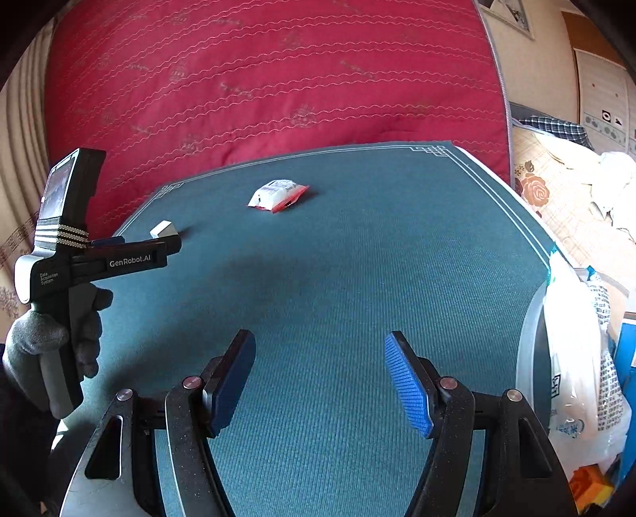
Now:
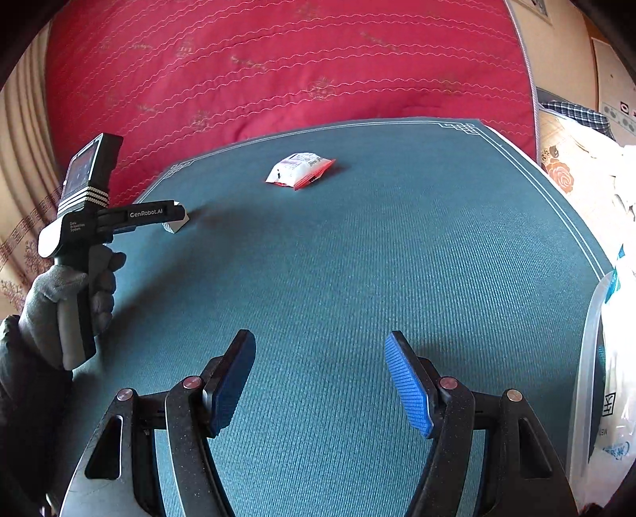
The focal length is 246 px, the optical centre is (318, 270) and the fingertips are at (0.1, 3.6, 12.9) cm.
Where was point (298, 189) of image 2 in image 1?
[276, 212]
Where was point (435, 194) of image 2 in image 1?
[406, 215]
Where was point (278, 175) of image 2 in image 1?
[259, 200]
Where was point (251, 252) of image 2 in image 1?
[239, 270]
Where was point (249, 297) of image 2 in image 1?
[240, 313]
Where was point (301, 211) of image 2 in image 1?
[282, 233]
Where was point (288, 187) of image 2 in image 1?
[267, 211]
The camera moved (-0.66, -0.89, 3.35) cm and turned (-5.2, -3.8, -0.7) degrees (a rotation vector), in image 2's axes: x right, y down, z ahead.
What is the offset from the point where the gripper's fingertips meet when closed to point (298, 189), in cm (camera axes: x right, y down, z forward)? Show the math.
Match in image 1: (276, 212)
Lens distortion: small
With the camera's turn undone = (276, 212) rotated by (5.2, 3.8, 0.7) degrees = (293, 188)
Parallax in x = 293 - 298 = -5 px, too small to triangulate
Depth ≈ 27.0 cm
Right of the camera ≈ -2.2 cm
Down from the camera ≈ -9.2 cm
Offset = (right, down, depth) - fingertips = (-2.2, -9.2, 27.0) - (0.1, 3.6, 12.9) = (-2.3, -12.8, 14.1) cm
Between the fingers? no
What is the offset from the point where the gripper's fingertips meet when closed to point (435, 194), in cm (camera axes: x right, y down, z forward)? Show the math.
Match in image 1: (406, 215)
Lens distortion: too large to triangulate
Depth ≈ 22.9 cm
Right of the camera ≈ 12.3 cm
Down from the camera ≈ -7.9 cm
Offset = (right, down, depth) - fingertips = (12.3, -7.9, 22.9) - (0.1, 3.6, 12.9) = (12.2, -11.5, 10.0) cm
Between the fingers? no
